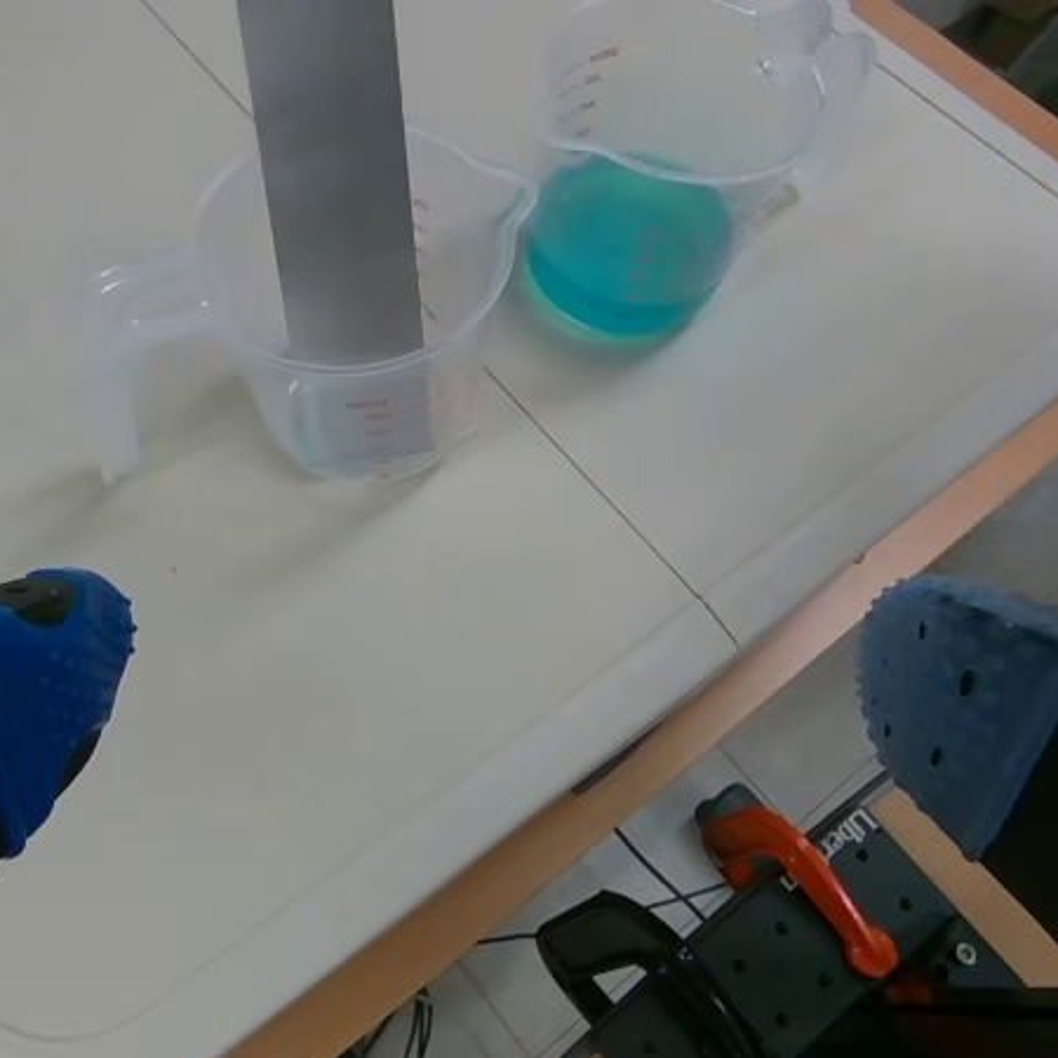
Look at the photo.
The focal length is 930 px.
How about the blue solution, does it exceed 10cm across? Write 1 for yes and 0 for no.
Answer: 0
